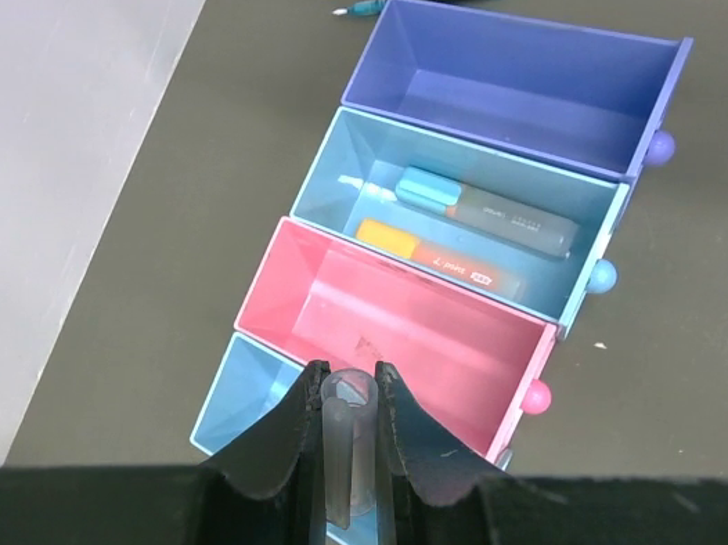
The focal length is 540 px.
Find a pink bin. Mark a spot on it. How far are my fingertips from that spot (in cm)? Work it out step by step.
Where the fingertips would meet: pixel (352, 376), depth ≈ 14.9 cm
Pink bin: pixel (331, 299), depth ≈ 38.0 cm
Forward = object depth − fingertip depth = 38.0 − 14.9 = 23.1 cm
Right of the fingertips ≈ -1.3 cm
Down from the fingertips ≈ -2.4 cm
Straight-line distance = √(forward² + right² + down²) = √(23.1² + (-1.3)² + (-2.4)²) = 23.3 cm
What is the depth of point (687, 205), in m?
0.312
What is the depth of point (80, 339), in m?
0.464
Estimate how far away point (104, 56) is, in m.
0.414
